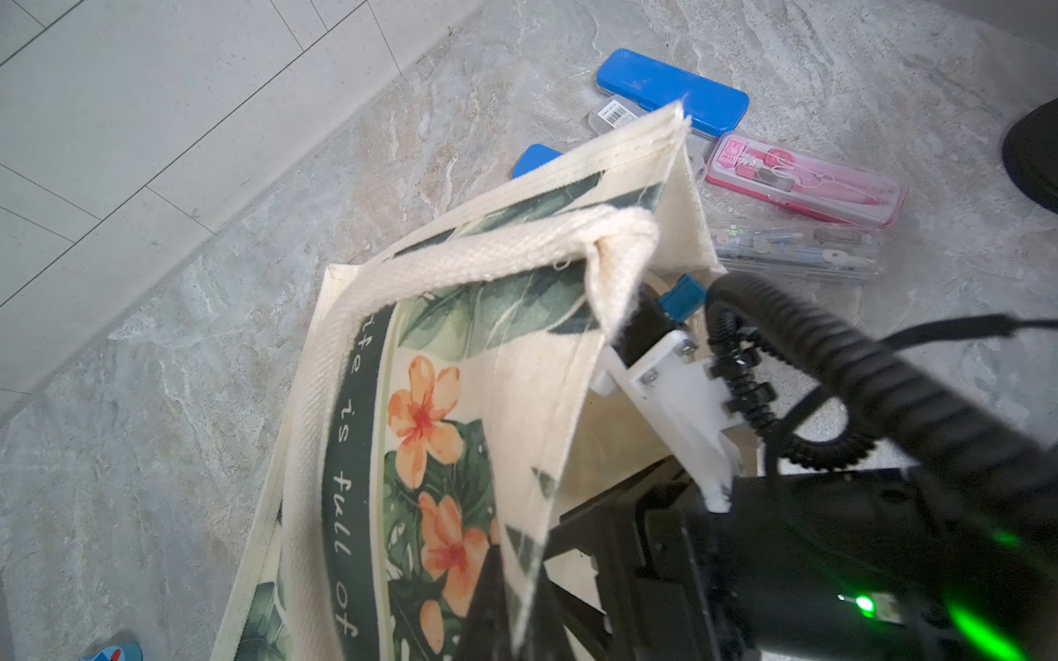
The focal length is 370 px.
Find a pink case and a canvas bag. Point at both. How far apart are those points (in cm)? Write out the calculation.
Pink case: pixel (835, 191), depth ≈ 33.5 cm
Canvas bag: pixel (453, 350), depth ≈ 12.8 cm
Offset across the image ≈ 33.9 cm
Depth offset = 33.5 − 12.8 = 20.7 cm
Straight-line distance = √(offset across the image² + depth offset²) = √(33.9² + 20.7²) = 39.7 cm
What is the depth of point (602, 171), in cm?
12.4
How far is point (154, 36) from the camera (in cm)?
35.6
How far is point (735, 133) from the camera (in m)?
0.369
